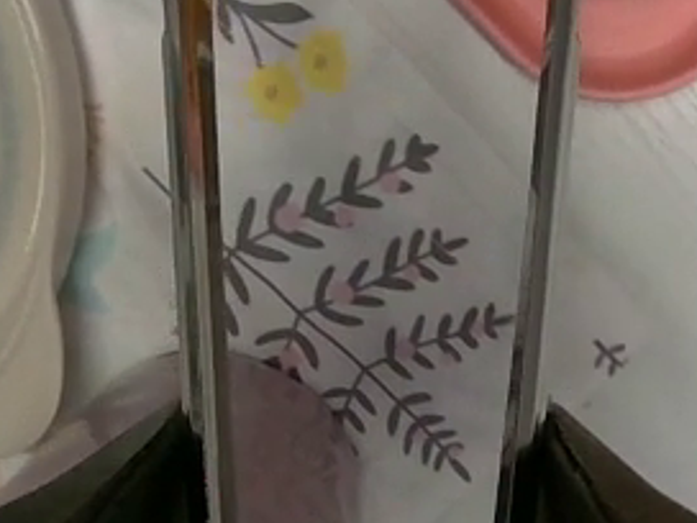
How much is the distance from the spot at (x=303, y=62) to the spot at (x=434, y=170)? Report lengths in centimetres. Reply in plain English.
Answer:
Estimated: 4.2 cm.
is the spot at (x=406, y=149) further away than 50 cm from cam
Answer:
No.
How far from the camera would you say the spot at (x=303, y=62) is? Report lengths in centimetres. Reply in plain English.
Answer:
25.0 cm or so.
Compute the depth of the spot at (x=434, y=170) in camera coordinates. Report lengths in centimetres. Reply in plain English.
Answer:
Depth: 25.4 cm.
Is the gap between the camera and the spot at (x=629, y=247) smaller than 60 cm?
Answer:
Yes.
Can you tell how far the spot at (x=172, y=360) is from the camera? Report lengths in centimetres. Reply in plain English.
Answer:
It's 27.5 cm away.
